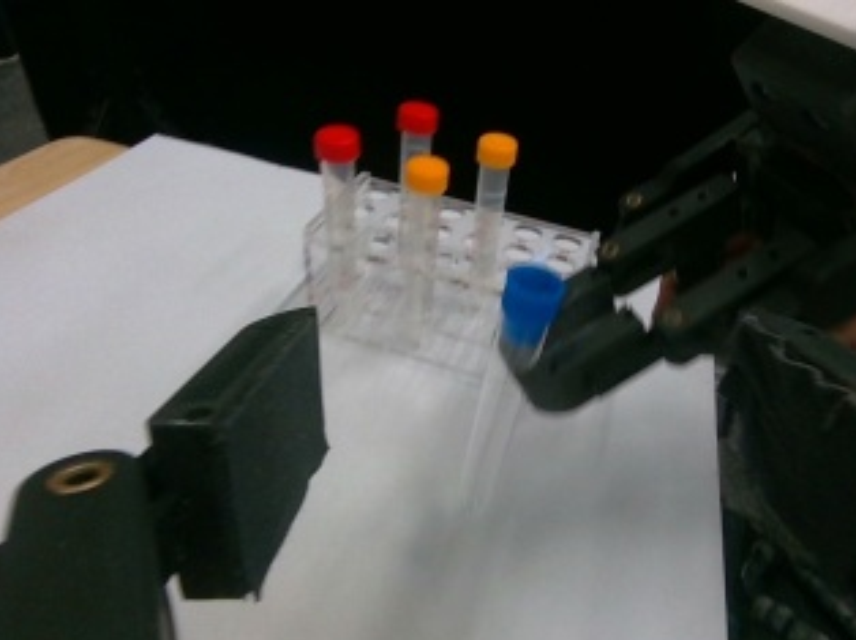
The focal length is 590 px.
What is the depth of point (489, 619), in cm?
24.7
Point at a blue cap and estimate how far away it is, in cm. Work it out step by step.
Pixel: (535, 284)
Endpoints: (532, 265), (532, 344)
Size in the image = 344 − 265 = 79 px
Physical size ≈ 2.2 cm
Depth = focal length × physical size / size in the image = 590 × 2.2 / 79 = 16.4 cm
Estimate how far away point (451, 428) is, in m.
0.322
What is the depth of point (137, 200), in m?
0.455
